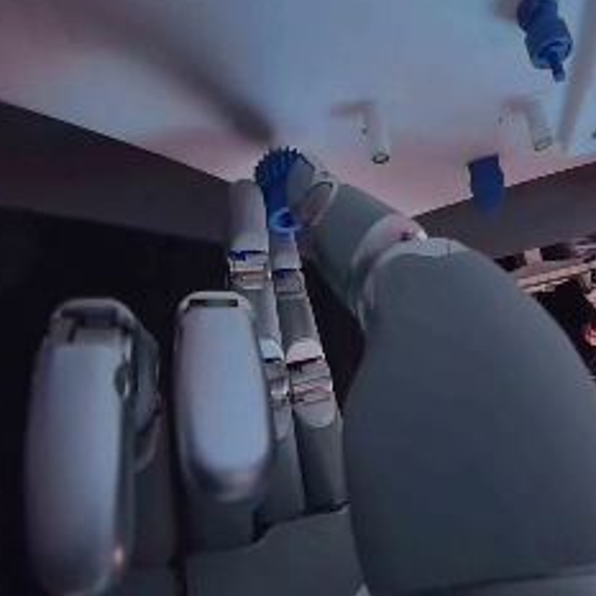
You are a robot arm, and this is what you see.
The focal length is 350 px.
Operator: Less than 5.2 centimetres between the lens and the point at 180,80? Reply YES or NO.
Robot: NO.
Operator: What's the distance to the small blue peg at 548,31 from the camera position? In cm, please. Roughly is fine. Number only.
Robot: 7
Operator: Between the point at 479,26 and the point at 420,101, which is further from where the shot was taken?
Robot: point at 420,101
